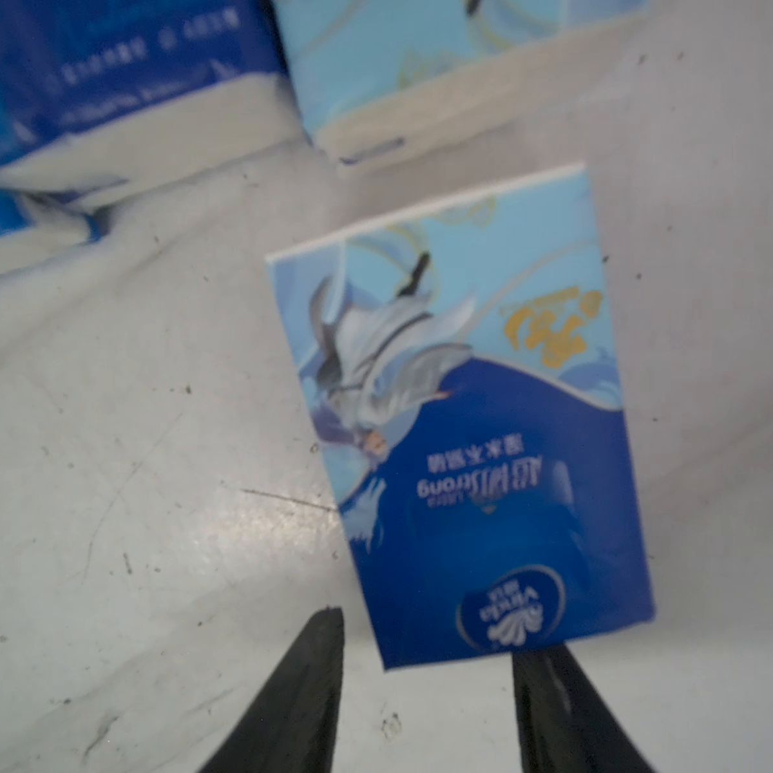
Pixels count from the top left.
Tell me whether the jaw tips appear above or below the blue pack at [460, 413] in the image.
below

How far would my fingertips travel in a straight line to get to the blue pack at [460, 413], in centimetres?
5.5cm

